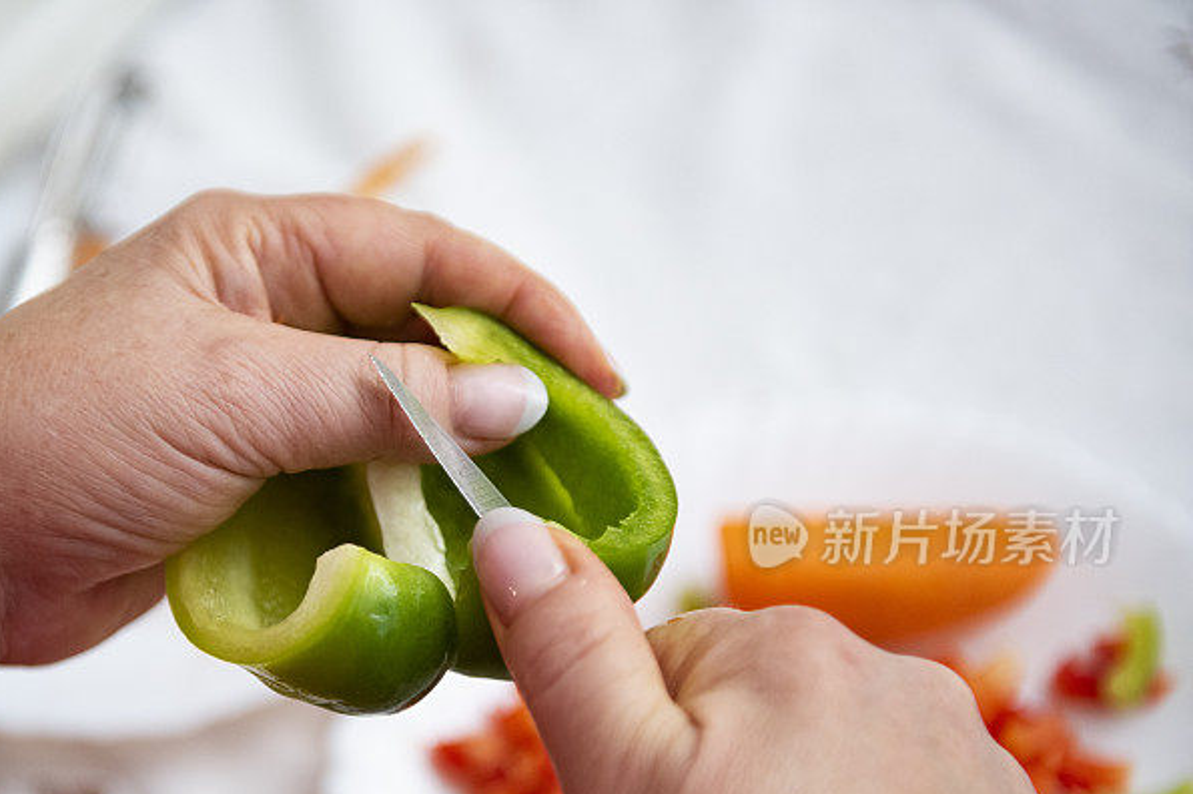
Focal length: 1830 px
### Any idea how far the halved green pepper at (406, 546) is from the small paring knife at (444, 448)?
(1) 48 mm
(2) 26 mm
(1)

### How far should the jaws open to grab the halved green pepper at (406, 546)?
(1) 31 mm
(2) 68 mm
(2)

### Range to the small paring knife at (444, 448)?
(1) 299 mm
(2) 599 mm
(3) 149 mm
(1)

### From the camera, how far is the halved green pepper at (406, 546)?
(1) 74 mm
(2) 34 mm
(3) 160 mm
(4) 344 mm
(4)

